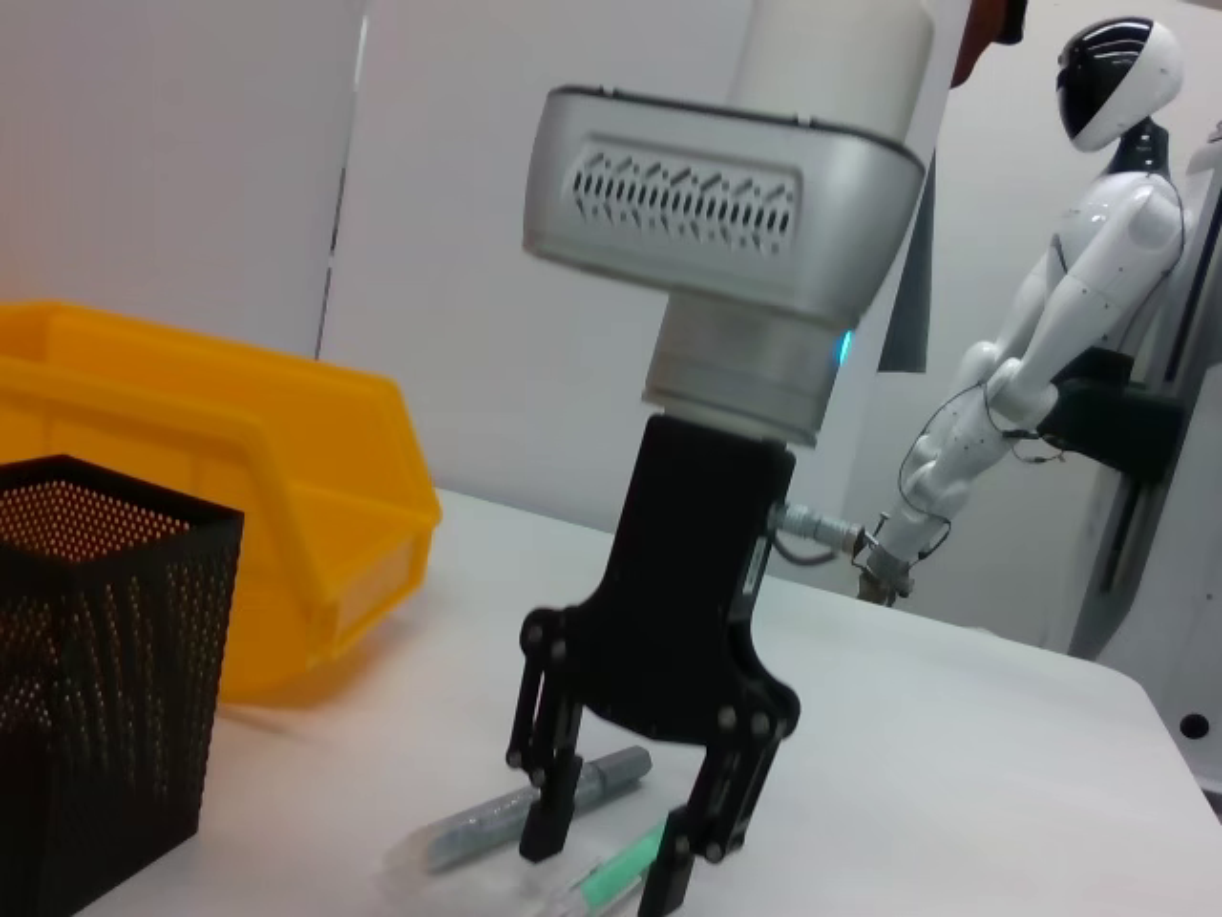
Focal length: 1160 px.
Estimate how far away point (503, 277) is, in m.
0.832
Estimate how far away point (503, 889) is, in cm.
38.3
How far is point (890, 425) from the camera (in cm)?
249.9
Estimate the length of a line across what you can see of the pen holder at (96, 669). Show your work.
Real size: about 12.2 cm
Edge pixels: (122, 474), (122, 881)
Size in the image = 881 - 474 = 407 px
